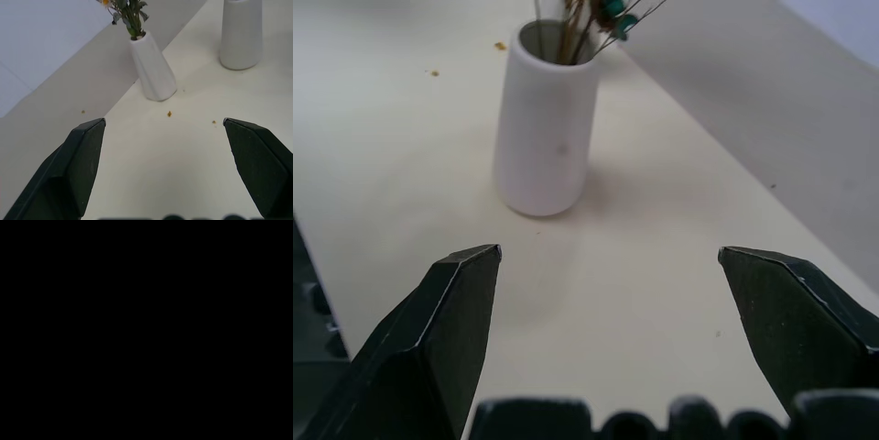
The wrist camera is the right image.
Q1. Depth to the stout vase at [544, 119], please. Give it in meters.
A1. roughly 0.233 meters

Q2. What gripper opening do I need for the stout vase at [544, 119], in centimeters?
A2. roughly 6.4 centimeters

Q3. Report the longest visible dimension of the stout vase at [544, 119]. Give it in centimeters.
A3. roughly 14.2 centimeters

